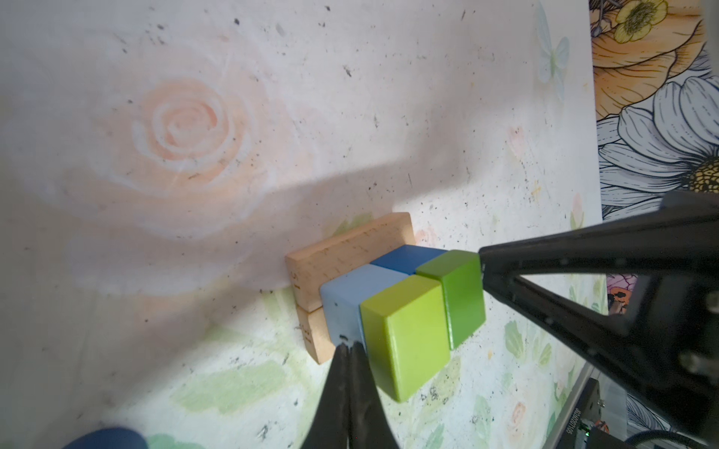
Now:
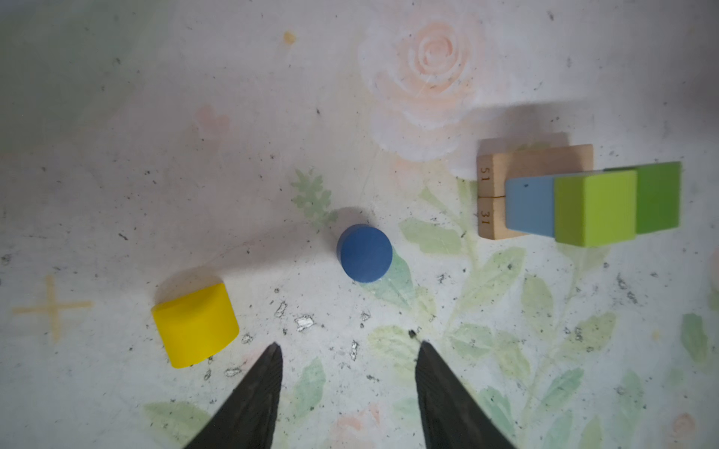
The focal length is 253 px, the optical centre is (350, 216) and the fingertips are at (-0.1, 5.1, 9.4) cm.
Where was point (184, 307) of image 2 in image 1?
out of view
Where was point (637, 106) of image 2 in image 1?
[443, 158]
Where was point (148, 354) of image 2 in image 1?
out of view
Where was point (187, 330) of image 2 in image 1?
out of view
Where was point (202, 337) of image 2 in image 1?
out of view
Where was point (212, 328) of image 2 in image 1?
out of view
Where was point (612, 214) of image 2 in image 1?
[421, 349]
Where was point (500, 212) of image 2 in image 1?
[320, 329]
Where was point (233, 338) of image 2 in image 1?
out of view
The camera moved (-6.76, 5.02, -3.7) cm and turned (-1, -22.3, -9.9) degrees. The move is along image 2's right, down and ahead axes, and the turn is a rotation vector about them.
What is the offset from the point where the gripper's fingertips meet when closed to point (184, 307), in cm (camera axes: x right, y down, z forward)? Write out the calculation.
In image 1: out of view, so can't triangulate
Estimated depth ~ 12.4 cm
Right of the camera ~ -8.2 cm
Down from the camera ~ 4.2 cm
From the fingertips = (right, down, depth) - fingertips = (-8.2, 4.2, 12.4) - (-0.1, 5.1, 9.4) = (-8.1, -0.9, 3.0) cm
Between the fingers? no
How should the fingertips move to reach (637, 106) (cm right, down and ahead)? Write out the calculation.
In image 1: (443, 158)
Lens distortion: small
With the camera's turn undone = (443, 158) rotated by (1, 22.3, 9.9) degrees = (595, 168)
Shift in y = 168 - 106 = 62 px
Pixels from centre = 168 - 216 = -48 px
Depth = (focal length * move down - pixels from centre * move ahead) / shift = (253 * 5.02 - (-48) * (-3.7)) / 62 = (1270.06 - 177.6) / 62 = 1092.46 / 62 = 17.6 cm
Right of the camera ~ 20.1 cm
Down from the camera ~ -7.2 cm
From the fingertips = (right, down, depth) - fingertips = (20.1, -7.2, 17.6) - (-0.1, 5.1, 9.4) = (20.2, -12.3, 8.2) cm
Between the fingers? no
